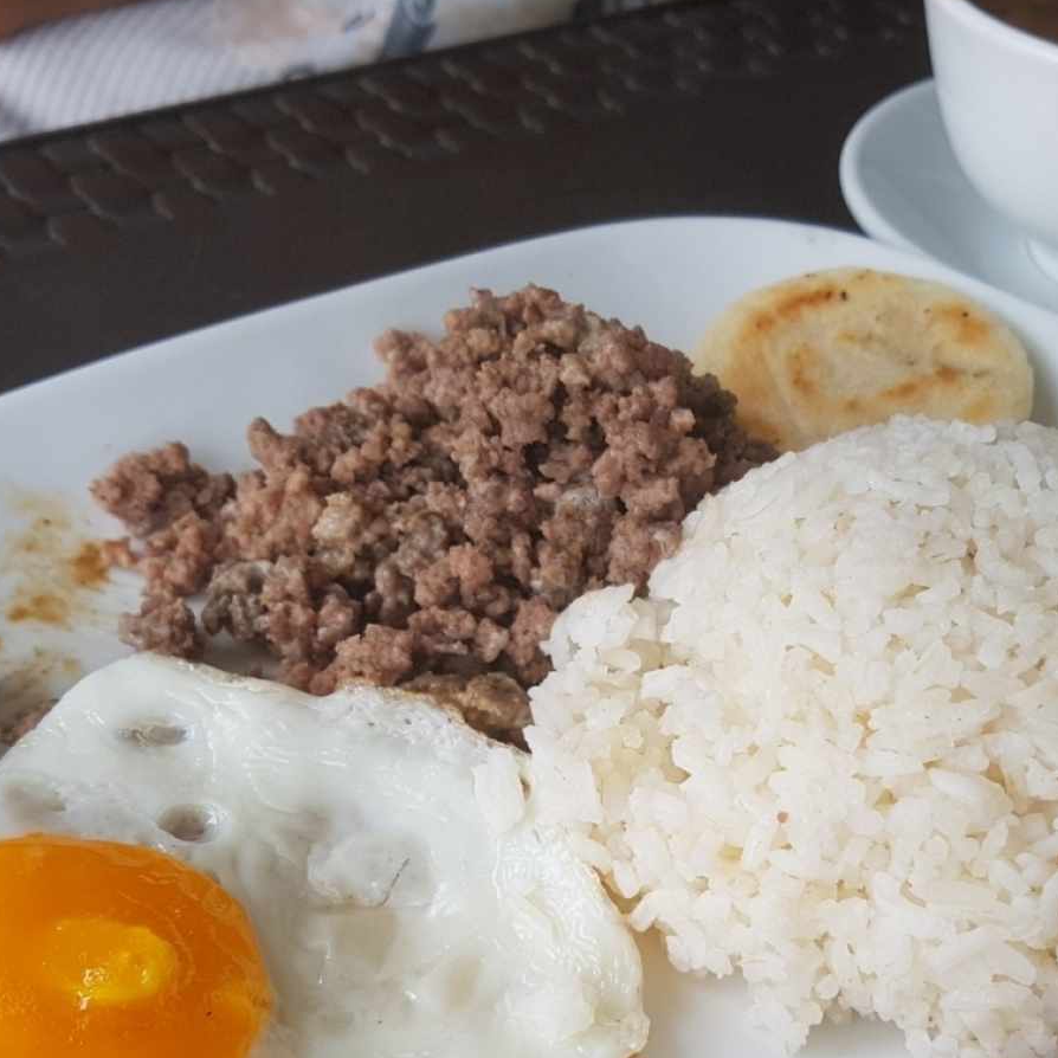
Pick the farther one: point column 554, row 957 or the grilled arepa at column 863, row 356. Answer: The grilled arepa at column 863, row 356
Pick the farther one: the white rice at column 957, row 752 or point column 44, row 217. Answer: Point column 44, row 217
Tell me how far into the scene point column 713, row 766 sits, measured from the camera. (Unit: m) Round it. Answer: Approx. 0.32 metres
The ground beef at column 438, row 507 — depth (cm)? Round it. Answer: Approx. 36 centimetres
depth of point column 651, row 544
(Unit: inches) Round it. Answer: Approx. 14 inches
